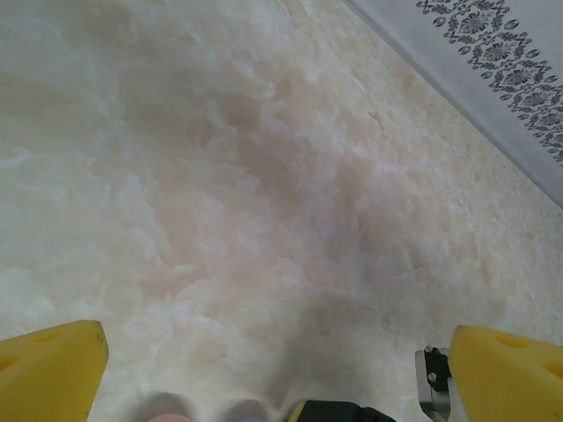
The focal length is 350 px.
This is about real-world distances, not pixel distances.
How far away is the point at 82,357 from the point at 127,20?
9.59 inches

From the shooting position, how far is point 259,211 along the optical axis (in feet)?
0.933

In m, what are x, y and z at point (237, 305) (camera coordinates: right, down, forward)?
(-0.028, 0.069, 0.261)

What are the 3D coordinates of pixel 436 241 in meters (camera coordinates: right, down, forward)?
(0.199, 0.034, 0.426)

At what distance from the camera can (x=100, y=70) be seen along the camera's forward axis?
0.229m

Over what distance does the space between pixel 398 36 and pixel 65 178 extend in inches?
17.19

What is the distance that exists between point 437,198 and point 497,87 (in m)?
0.212

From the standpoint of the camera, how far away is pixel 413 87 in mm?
448

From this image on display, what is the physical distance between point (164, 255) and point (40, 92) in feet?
0.411

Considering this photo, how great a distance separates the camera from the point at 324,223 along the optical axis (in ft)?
1.059

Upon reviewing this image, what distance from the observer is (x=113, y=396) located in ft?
0.673

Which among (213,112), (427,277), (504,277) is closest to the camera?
(213,112)

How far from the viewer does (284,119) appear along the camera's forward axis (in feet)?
1.032

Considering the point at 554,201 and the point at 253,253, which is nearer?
the point at 253,253

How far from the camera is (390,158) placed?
1.299ft

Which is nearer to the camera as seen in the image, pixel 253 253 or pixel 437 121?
pixel 253 253

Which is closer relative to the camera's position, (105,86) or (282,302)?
(105,86)

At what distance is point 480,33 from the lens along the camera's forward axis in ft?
1.415

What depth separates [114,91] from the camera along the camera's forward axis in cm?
23.2

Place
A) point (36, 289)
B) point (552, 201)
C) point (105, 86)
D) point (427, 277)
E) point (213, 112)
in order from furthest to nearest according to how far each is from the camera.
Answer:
1. point (552, 201)
2. point (427, 277)
3. point (213, 112)
4. point (105, 86)
5. point (36, 289)

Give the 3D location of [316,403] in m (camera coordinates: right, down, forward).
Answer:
(0.026, 0.123, 0.223)

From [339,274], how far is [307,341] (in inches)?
2.73

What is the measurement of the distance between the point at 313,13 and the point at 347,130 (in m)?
0.127
